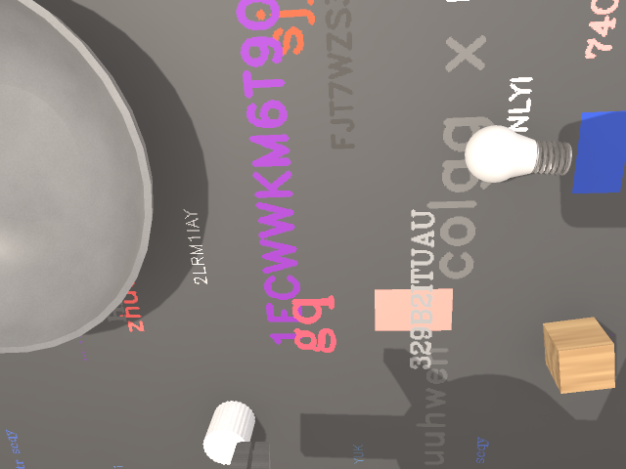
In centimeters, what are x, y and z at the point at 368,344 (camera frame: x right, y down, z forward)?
(2.8, 5.6, 28.4)

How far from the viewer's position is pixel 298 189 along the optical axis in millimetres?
255

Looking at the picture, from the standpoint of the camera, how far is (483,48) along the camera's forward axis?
226 mm

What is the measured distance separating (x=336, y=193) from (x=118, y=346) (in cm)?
14.6

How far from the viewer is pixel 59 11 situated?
0.235m

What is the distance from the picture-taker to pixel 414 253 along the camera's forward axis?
0.263 m

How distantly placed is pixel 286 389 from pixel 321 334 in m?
0.040

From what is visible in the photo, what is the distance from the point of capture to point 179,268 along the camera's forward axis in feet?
0.907

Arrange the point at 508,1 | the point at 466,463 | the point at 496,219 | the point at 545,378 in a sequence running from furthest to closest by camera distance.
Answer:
the point at 466,463 → the point at 545,378 → the point at 496,219 → the point at 508,1

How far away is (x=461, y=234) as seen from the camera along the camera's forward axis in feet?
0.843

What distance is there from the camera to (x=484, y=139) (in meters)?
0.221

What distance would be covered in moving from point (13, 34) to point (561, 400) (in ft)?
1.012

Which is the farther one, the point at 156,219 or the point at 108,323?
the point at 108,323

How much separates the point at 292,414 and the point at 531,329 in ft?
0.439

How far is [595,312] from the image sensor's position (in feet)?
0.873

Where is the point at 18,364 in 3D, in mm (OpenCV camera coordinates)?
(-164, 73, 308)

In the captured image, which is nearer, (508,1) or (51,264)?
(508,1)
